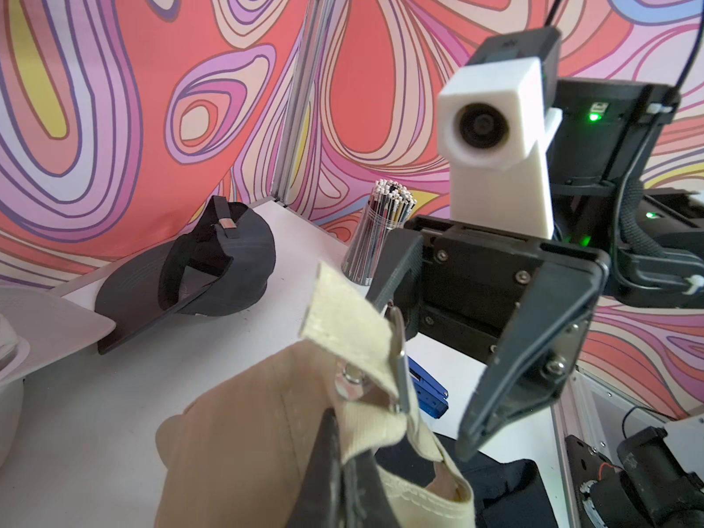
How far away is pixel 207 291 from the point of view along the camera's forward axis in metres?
0.34

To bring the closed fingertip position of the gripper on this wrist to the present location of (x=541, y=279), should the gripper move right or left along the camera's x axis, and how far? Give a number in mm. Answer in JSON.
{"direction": "right", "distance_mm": 86}

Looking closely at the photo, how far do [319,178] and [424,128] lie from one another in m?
0.28

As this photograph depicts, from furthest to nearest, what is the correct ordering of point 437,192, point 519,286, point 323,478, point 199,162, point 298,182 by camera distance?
point 298,182 → point 437,192 → point 199,162 → point 519,286 → point 323,478

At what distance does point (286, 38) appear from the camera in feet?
1.89

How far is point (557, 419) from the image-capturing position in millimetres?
533

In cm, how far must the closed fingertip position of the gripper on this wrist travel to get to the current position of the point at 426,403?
39.5

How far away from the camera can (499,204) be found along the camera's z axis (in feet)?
0.51

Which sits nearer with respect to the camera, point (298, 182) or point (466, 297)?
point (466, 297)

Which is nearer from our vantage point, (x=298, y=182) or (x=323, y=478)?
(x=323, y=478)

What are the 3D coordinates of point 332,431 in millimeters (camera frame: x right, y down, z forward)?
(-6, 43, 81)

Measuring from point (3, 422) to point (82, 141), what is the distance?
0.30 metres

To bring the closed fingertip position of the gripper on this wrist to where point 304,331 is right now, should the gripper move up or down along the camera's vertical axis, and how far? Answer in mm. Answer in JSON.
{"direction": "up", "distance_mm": 34}

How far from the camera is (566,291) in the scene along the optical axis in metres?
0.13

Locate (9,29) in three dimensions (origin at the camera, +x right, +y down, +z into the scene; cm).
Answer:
(-32.4, -20.7, 25.9)

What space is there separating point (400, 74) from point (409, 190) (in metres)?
0.22

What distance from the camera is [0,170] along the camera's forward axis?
0.30 meters

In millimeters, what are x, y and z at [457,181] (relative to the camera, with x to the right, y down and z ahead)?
(55, -41, 157)

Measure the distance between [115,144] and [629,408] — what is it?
101.2cm

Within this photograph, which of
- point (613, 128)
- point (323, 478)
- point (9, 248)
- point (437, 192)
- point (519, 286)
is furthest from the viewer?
point (437, 192)

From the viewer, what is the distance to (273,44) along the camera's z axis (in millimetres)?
554

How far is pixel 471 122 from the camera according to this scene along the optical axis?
12.0 cm

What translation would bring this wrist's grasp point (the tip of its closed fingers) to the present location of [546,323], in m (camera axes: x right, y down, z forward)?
(0.081, -0.027, 0.025)

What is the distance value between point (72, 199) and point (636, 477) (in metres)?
0.78

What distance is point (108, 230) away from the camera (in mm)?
433

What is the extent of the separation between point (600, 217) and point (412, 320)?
0.463 ft

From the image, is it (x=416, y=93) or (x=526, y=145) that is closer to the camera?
(x=526, y=145)
